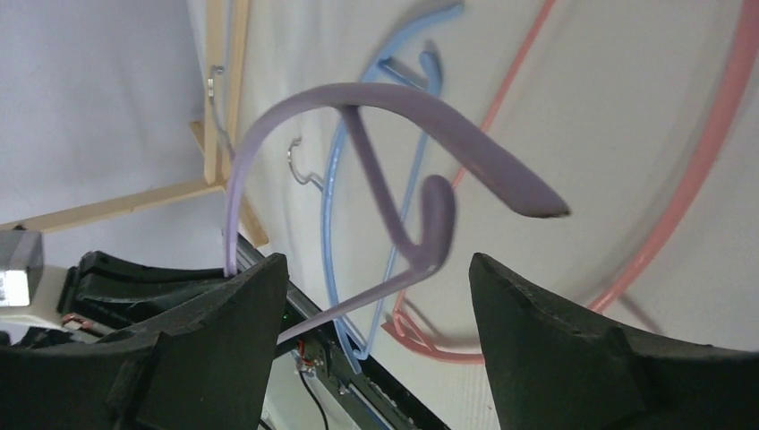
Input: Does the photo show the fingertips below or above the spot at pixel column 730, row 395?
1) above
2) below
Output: 1
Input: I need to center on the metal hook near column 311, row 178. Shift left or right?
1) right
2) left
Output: 2
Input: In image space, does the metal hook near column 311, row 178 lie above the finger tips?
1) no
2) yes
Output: 2
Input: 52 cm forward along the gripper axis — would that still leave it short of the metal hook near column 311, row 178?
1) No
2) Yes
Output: 1
